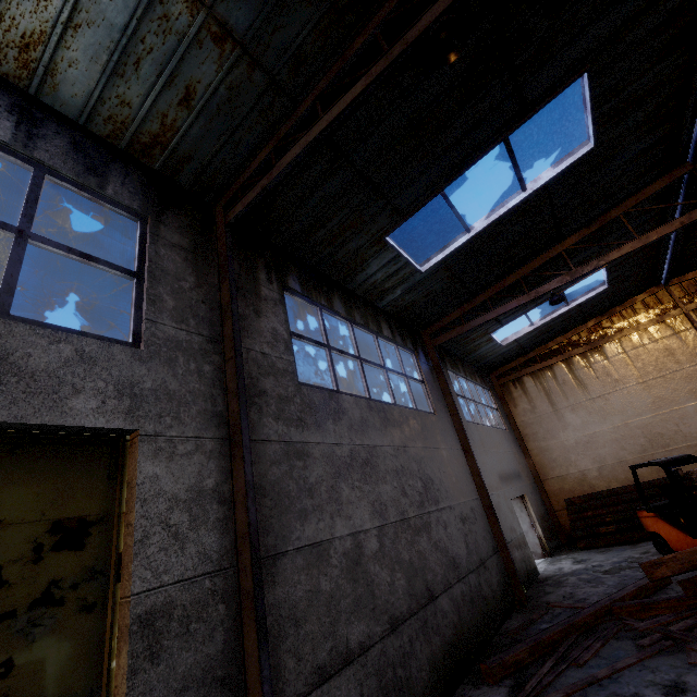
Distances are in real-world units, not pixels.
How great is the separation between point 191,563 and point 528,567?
10.8 meters

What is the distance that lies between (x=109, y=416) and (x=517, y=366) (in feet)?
58.3

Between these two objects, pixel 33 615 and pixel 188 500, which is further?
pixel 188 500

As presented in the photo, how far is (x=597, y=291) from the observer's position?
1362cm

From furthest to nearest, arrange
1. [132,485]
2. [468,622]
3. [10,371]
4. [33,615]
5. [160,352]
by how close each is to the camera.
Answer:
[468,622]
[160,352]
[132,485]
[10,371]
[33,615]

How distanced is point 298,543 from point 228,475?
1.29 m

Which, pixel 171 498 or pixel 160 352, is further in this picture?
pixel 160 352

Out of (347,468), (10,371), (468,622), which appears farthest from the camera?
(468,622)

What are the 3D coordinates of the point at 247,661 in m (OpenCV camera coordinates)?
(-0.94, 2.93, 3.26)

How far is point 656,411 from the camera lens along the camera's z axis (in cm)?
1405

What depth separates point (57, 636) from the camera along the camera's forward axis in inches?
102

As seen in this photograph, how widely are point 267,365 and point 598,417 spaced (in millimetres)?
15821

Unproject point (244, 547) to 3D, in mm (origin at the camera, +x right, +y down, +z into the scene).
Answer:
(-1087, 2077, 3643)

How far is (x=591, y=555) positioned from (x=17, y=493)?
14980 mm

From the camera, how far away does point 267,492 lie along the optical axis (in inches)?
169

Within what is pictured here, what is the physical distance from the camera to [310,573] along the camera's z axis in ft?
14.1

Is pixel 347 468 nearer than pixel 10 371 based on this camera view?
No

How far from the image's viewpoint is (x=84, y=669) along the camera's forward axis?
8.58 ft

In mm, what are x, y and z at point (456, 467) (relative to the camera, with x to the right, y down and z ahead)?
(2913, 3205, 9367)

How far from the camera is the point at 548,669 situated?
5254mm

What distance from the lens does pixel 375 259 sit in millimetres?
8320

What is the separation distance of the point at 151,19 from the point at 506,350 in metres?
15.8

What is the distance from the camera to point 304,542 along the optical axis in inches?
174
